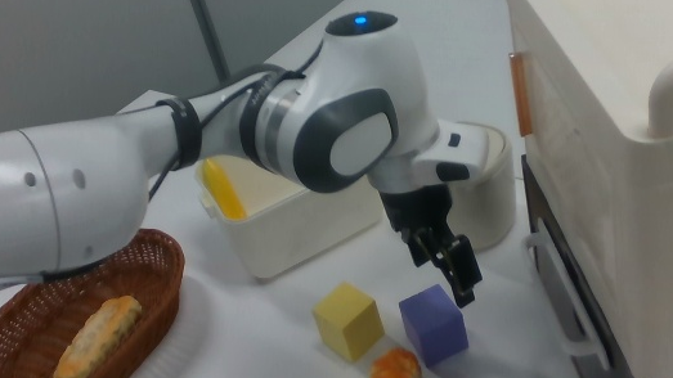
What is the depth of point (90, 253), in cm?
56.6
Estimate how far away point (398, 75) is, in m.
0.725
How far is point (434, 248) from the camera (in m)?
0.843
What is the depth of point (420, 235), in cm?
84.8
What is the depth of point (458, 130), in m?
0.797
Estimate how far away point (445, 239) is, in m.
0.819
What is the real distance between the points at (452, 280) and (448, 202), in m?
0.087
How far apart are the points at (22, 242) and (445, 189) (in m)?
0.436
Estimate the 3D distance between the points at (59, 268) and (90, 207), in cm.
5.6
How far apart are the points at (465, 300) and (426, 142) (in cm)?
20.2
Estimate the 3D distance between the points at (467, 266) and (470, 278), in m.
0.017
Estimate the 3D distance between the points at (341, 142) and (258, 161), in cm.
10.5
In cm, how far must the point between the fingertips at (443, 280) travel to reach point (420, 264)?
4.3
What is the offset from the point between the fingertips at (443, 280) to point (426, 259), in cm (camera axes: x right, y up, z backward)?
-1.6, 2.0, -3.6
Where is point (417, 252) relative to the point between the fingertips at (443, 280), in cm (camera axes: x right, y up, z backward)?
-2.8, 2.9, -2.5
